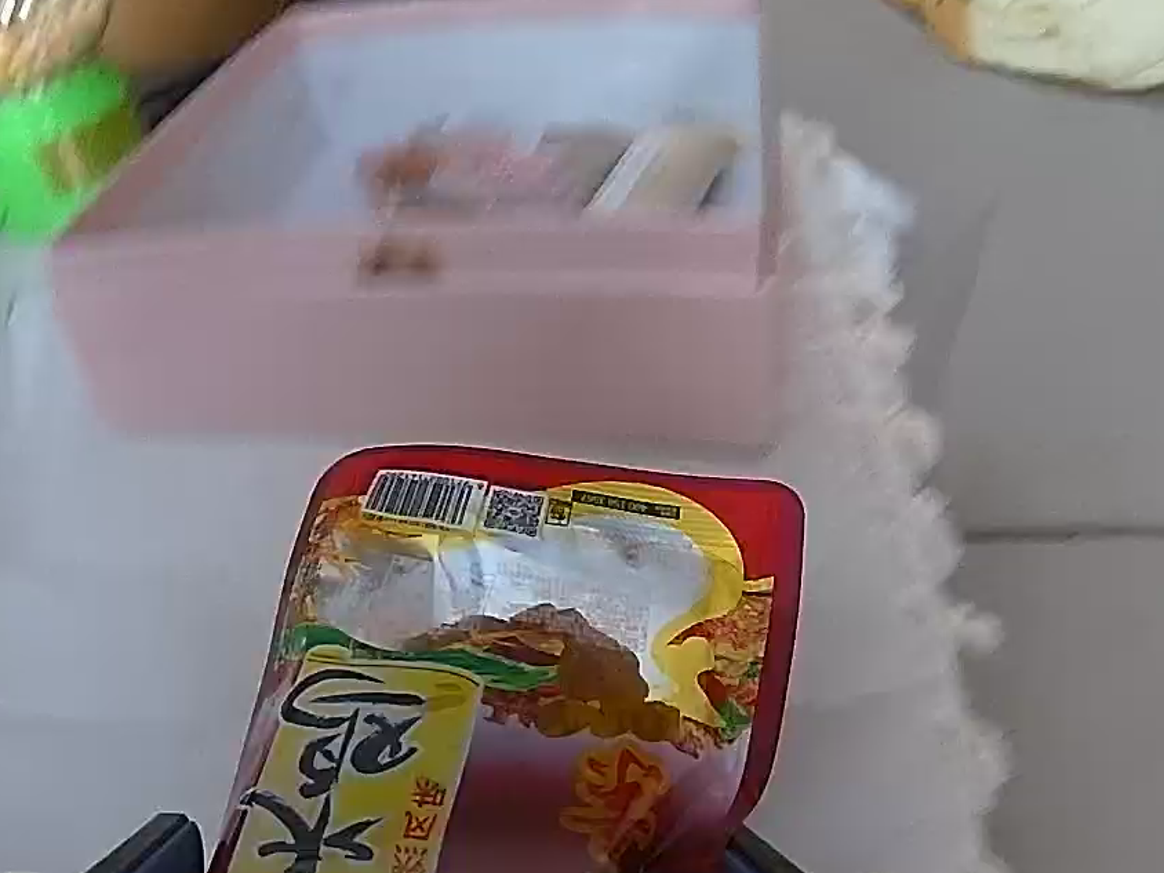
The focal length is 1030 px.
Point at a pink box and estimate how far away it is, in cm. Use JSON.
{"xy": [429, 322], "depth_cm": 25.1}
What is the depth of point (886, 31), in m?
0.634
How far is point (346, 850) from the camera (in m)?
0.129
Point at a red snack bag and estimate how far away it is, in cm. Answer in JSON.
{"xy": [498, 763], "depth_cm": 13.4}
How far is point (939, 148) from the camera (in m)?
0.506
